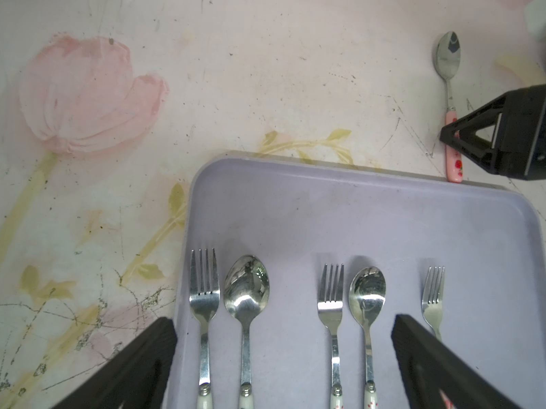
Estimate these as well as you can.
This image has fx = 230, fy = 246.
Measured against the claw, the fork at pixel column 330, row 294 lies right.
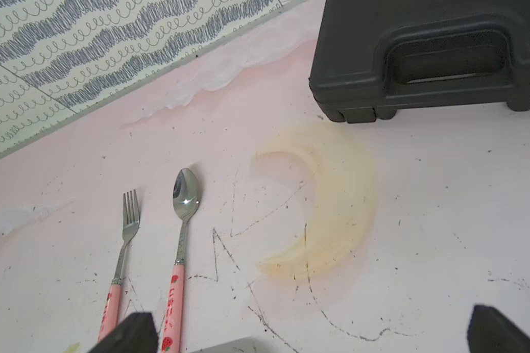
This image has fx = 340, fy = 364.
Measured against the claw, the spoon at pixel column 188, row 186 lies left.
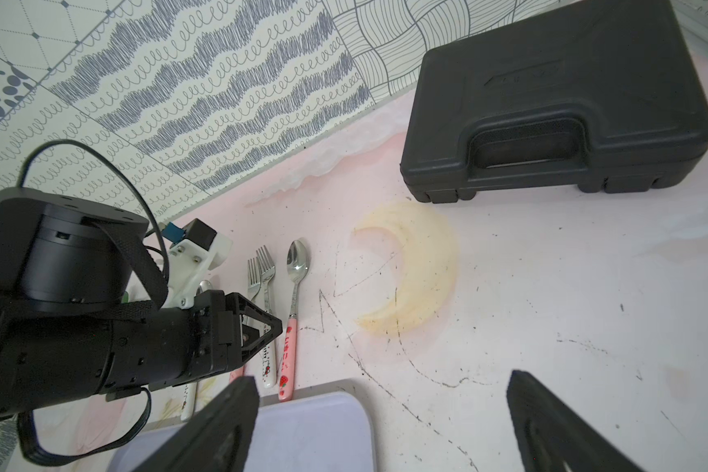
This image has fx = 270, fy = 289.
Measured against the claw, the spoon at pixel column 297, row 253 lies left.
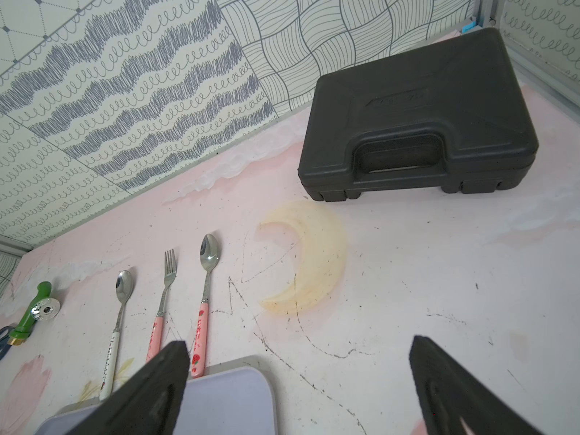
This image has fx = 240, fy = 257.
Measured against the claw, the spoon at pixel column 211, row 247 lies left.
